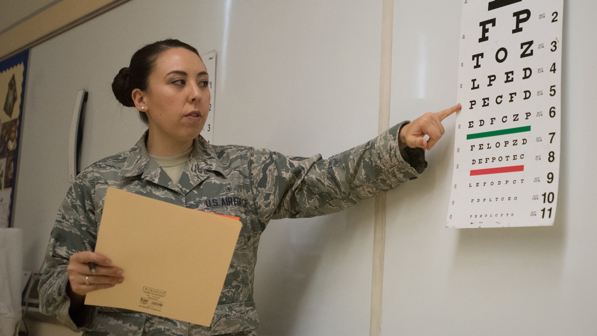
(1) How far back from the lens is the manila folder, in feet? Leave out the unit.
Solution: 5.6
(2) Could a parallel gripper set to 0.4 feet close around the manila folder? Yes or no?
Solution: No.
